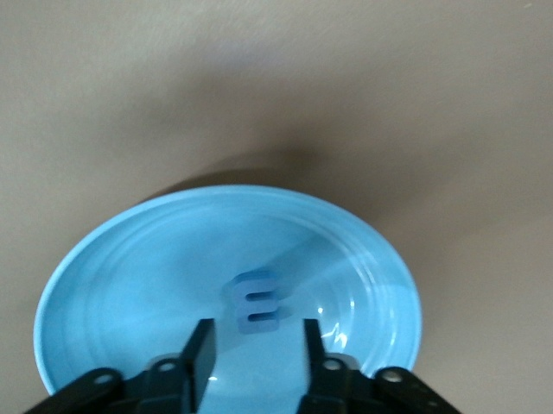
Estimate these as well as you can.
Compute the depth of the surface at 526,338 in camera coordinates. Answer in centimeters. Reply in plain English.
The surface at 526,338 appears at a camera distance of 22.8 centimeters.

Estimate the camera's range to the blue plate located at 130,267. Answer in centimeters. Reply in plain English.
The image puts the blue plate located at 130,267 at a depth of 17.0 centimeters.

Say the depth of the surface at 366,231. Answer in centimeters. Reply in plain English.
From the viewpoint of this photo, the surface at 366,231 is 15.1 centimeters away.

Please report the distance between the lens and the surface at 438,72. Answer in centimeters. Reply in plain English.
The surface at 438,72 sits 15.2 centimeters from the camera.

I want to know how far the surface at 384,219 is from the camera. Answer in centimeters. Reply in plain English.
The camera sees the surface at 384,219 at a depth of 17.9 centimeters.

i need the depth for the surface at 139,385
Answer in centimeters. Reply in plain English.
Along the camera's viewing axis, the surface at 139,385 is 11.2 centimeters out.

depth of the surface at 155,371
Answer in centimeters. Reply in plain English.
Along the camera's viewing axis, the surface at 155,371 is 11.3 centimeters out.

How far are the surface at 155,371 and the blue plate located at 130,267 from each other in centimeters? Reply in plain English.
A string stretched from the surface at 155,371 to the blue plate located at 130,267 would measure 7.1 centimeters.

